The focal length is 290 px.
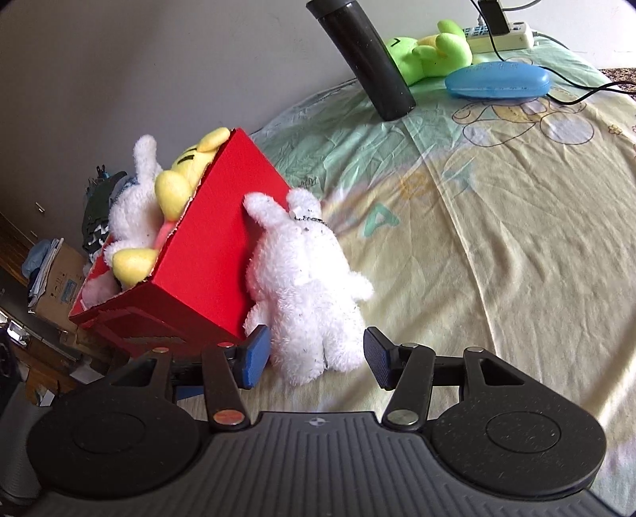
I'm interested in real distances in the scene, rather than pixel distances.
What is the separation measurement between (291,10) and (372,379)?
66.8 centimetres

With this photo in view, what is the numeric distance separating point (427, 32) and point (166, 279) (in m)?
0.64

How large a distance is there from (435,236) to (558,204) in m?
0.11

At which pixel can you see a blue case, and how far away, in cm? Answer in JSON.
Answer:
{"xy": [497, 80], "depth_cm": 26.8}

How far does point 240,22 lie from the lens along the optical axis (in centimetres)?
48.8

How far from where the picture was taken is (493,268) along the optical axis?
188 mm

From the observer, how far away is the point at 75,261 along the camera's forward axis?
1.04 metres

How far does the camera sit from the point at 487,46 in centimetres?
35.1

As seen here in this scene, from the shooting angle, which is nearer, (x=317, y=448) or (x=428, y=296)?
(x=317, y=448)

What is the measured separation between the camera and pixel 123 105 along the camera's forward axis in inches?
26.58

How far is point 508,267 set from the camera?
0.18m

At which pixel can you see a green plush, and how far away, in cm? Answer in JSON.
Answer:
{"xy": [433, 52], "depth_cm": 33.8}

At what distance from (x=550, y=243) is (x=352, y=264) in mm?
172

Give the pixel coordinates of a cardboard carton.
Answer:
(60, 275)

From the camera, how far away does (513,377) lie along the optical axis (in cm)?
6.5

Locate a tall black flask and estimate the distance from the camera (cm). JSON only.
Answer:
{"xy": [370, 60], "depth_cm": 32.1}

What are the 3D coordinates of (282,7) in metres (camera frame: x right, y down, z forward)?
(-0.077, -0.529, 0.456)

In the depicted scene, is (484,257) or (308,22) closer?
(484,257)

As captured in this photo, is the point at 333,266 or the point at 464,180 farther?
the point at 464,180

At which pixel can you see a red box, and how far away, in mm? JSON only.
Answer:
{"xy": [207, 255], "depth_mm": 212}

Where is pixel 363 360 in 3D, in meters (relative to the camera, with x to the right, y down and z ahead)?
(0.032, 0.074, 0.205)

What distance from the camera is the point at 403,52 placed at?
36.3cm
